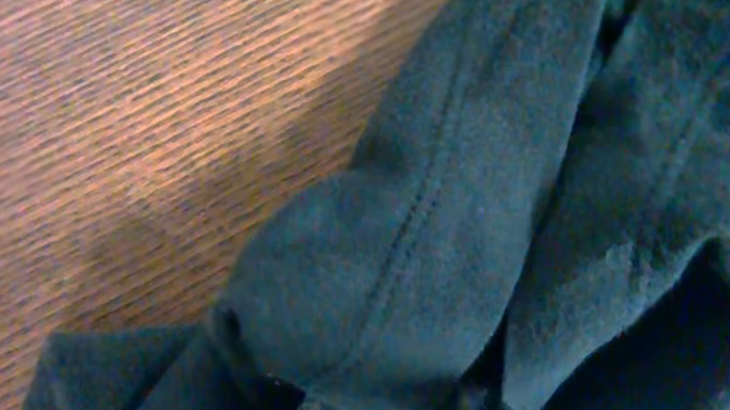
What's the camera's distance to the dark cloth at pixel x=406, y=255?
8.3 cm.
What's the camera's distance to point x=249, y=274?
8.3 cm.
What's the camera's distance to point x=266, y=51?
10.6 cm.
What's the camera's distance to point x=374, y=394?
8.2 cm.
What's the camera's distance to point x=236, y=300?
8.2 cm.
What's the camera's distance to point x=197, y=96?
10.5 cm.
